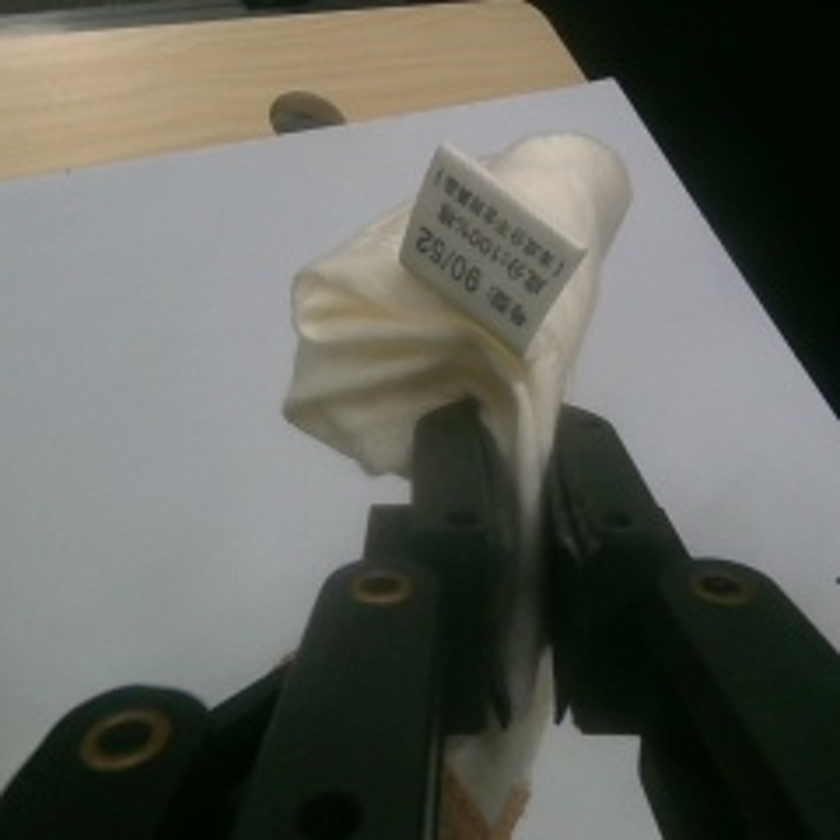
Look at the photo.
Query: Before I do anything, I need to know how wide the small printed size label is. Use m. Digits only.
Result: 0.021
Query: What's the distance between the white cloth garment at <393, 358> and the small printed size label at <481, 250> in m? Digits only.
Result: 0.023
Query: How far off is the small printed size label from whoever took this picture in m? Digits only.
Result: 0.093
